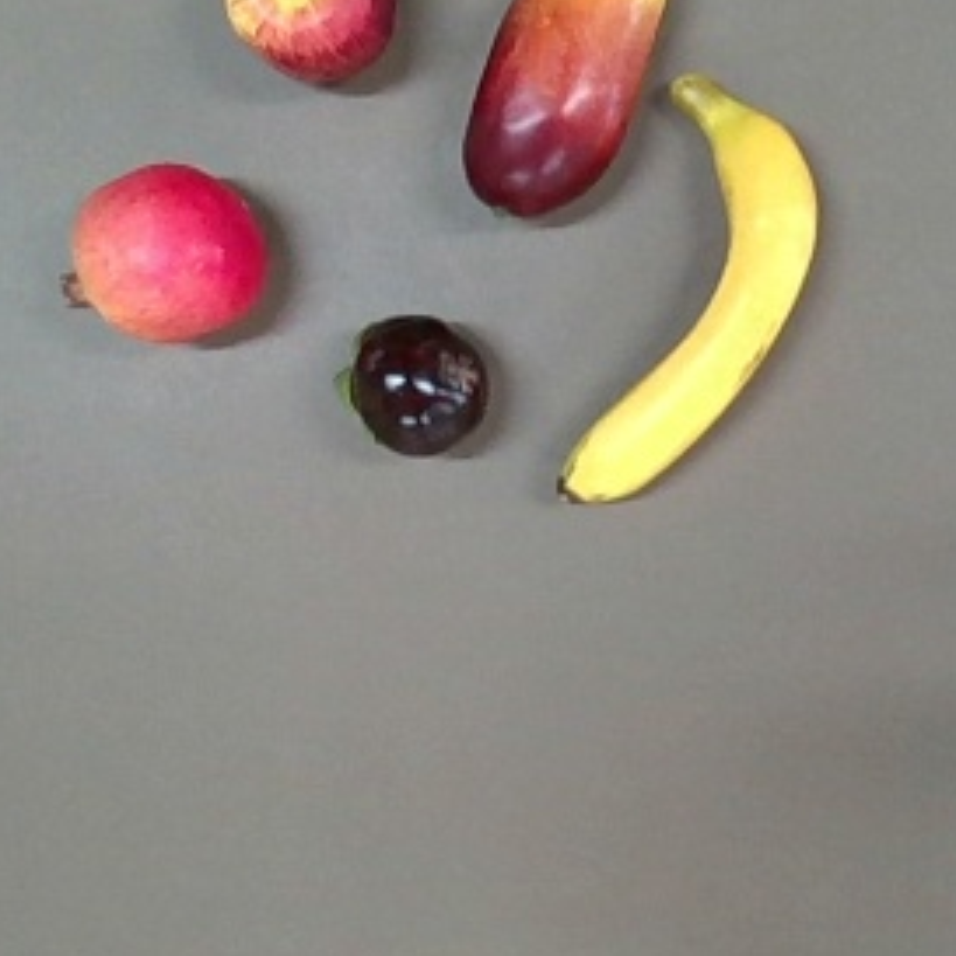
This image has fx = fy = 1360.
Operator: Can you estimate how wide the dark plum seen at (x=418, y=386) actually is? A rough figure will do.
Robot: Approximately 6 cm.
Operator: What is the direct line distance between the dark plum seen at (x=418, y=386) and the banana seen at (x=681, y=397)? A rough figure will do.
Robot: Approximately 11 cm.
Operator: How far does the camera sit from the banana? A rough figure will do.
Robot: Approximately 58 cm.
